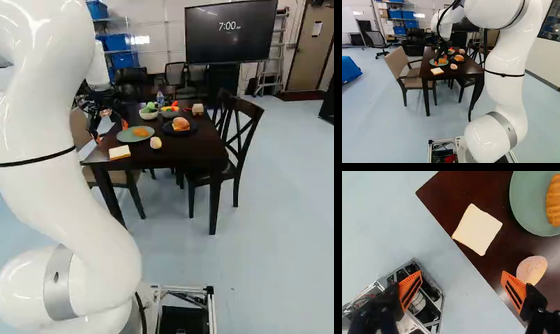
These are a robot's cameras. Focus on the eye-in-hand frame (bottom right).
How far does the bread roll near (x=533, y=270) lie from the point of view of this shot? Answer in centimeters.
26.5cm
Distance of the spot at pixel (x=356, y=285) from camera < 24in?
no
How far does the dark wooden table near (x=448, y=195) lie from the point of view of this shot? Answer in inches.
11.5in
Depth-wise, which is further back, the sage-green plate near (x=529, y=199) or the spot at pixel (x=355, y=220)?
the spot at pixel (x=355, y=220)
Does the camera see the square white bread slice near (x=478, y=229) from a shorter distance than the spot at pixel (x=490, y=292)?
yes
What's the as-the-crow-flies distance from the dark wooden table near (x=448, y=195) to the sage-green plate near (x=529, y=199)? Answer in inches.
9.3in
